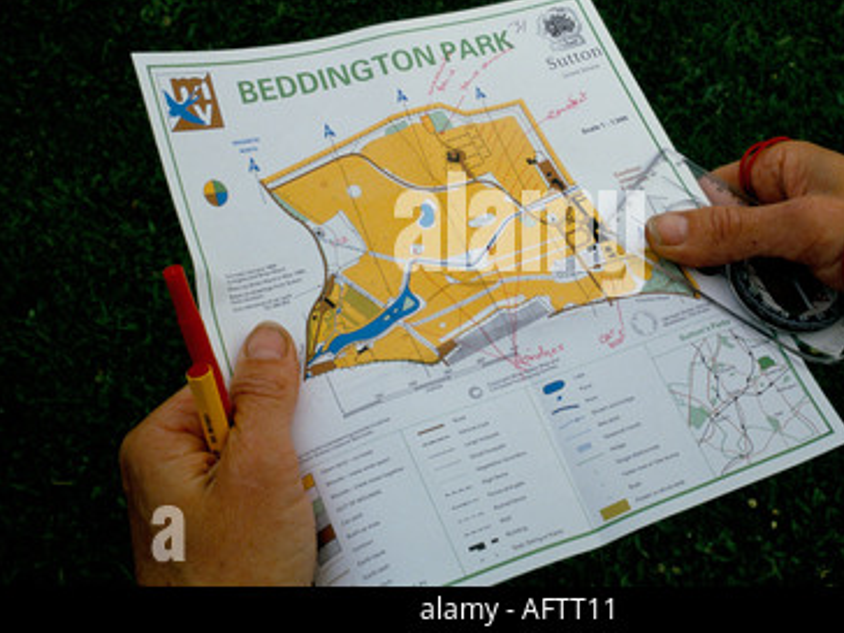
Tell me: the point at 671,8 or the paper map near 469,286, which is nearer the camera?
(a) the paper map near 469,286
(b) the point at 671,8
(a)
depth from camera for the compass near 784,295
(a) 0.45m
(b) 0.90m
(a)
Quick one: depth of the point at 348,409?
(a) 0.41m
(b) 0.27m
(a)
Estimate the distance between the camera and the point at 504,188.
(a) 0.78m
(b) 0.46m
(b)
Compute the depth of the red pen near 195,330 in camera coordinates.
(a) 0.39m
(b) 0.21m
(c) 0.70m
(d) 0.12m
(a)
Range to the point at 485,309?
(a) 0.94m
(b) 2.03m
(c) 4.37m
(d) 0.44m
(d)
